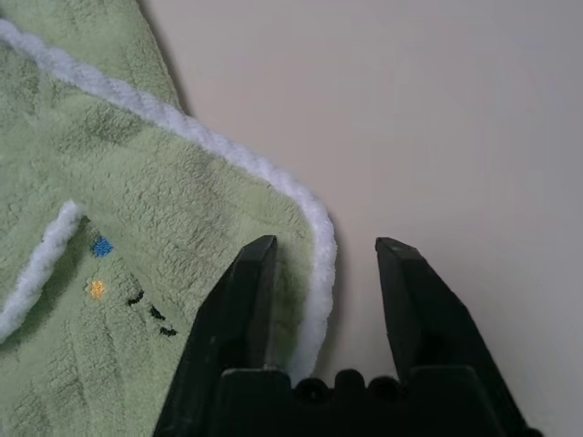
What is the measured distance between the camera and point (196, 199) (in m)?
0.129

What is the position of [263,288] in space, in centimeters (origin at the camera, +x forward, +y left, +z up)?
(9.5, 0.6, -1.8)

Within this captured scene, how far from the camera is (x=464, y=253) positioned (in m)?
0.152

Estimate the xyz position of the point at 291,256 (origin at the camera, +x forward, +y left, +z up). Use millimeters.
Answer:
(143, -2, -14)

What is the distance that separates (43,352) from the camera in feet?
0.437

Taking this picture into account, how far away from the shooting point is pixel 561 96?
0.170m

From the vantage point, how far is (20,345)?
0.138 metres

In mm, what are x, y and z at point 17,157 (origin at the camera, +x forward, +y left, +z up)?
(153, 116, 27)

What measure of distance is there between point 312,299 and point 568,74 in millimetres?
168

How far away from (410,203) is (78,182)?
0.133 m

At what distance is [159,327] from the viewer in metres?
0.144

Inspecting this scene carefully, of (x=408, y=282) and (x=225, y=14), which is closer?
(x=408, y=282)

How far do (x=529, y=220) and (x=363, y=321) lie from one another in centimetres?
8.6

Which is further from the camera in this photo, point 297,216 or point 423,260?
point 297,216

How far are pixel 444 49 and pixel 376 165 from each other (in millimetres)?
72

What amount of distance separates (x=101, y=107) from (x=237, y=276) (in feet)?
0.292

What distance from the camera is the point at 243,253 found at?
0.104 meters

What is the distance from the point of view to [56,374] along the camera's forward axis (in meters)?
0.130

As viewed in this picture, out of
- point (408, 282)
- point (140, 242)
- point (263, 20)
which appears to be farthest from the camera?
point (263, 20)

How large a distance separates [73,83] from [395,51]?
0.146 meters

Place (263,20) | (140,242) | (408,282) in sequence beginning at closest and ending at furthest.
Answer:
(408,282) → (140,242) → (263,20)

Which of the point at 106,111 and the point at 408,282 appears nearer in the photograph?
the point at 408,282

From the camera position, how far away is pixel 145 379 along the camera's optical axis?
0.138 m
